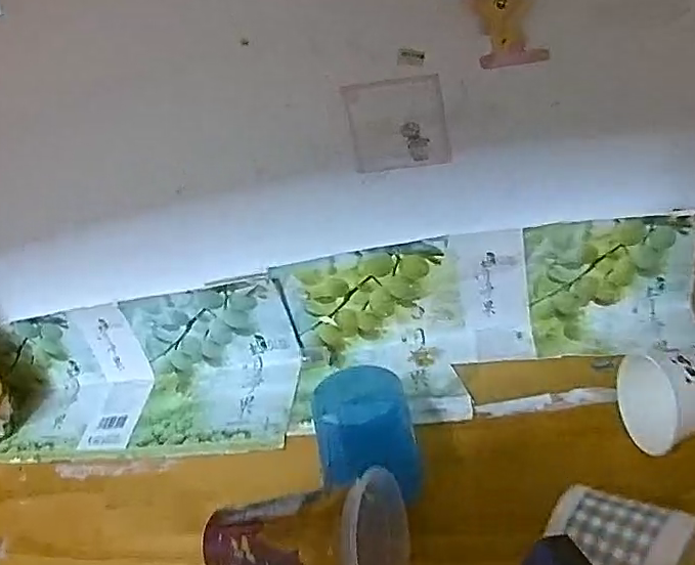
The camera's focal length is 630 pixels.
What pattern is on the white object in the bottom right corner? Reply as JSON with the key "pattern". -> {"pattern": "checked"}
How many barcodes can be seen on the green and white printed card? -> There is one barcode.
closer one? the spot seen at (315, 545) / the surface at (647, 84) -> The spot seen at (315, 545), I think.
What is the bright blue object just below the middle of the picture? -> It is a blue cup.
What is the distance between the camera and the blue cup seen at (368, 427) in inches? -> 16.4 inches, roughly.
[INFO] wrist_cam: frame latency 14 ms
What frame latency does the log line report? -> The log line reports a frame latency of 14 ms.
